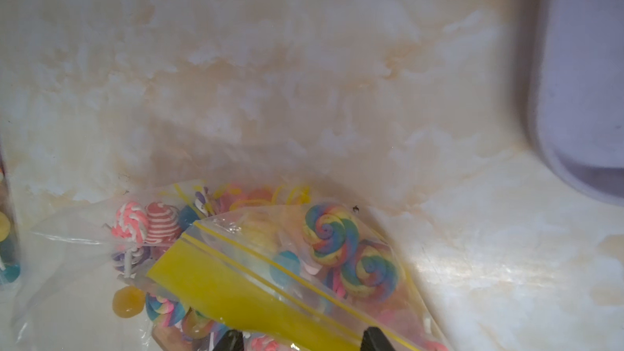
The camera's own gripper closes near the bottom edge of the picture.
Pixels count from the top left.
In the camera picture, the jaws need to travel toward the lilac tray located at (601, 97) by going up.
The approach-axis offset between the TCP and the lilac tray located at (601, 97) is 3.4 cm.
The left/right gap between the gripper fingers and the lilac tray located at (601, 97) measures 10.5 cm right.
